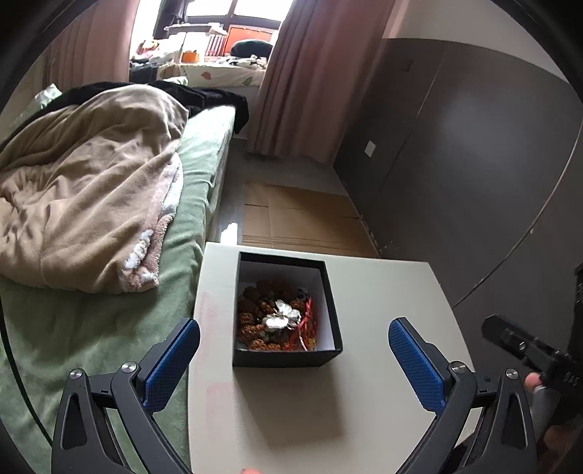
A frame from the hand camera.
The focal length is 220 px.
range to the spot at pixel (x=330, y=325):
229 millimetres
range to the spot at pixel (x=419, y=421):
203 millimetres
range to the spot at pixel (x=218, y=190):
687 millimetres
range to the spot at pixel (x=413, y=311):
333 millimetres
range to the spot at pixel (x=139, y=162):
327 millimetres
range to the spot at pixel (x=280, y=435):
173 millimetres
